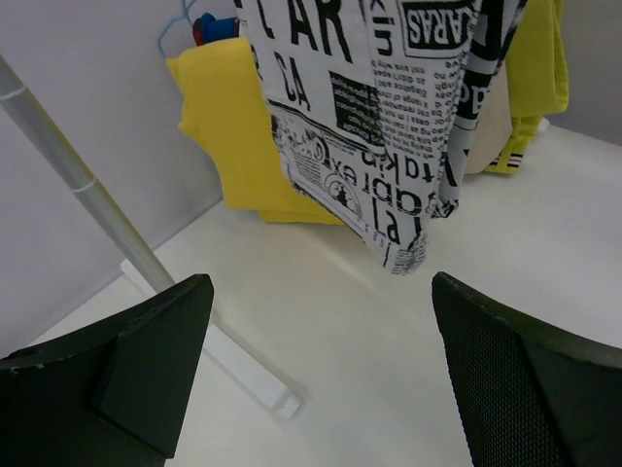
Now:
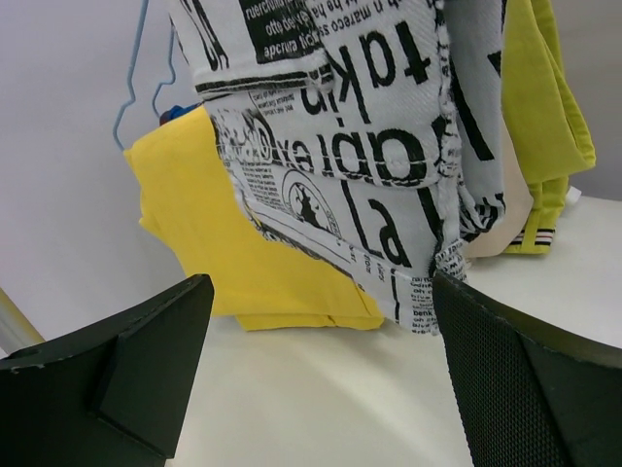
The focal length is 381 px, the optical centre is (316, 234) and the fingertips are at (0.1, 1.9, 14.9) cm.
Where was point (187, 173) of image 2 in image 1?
[234, 93]
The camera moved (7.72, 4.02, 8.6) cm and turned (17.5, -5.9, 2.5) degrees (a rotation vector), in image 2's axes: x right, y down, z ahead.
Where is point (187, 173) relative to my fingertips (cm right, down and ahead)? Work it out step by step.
In image 1: (234, 93)
Lens distortion: small
With the camera's turn undone = (234, 93) rotated by (-17.5, 5.9, -2.5) degrees = (275, 219)
Parallax in x = 275 - 187 = 88 px
Pixels from centre = 275 - 316 = -41 px
Depth = (focal length * move right - pixels from centre * move ahead) / parallax = (381 * 7.72 - (-41) * 8.6) / 88 = (2941.32 - (-352.6)) / 88 = 3293.92 / 88 = 37.4 cm
Right of the camera = (x - centre x) * depth / focal length = (187 - 316) * 37.4 / 381 = -12.7 cm
Down from the camera = (y - centre y) * depth / focal length = (173 - 234) * 37.4 / 381 = -6.0 cm
Offset = (right, down, depth) - fingertips = (-12.7, -6.0, 37.4) - (0.1, 1.9, 14.9) = (-12.8, -7.9, 22.5) cm
Would closing now pinch that exact spot? no
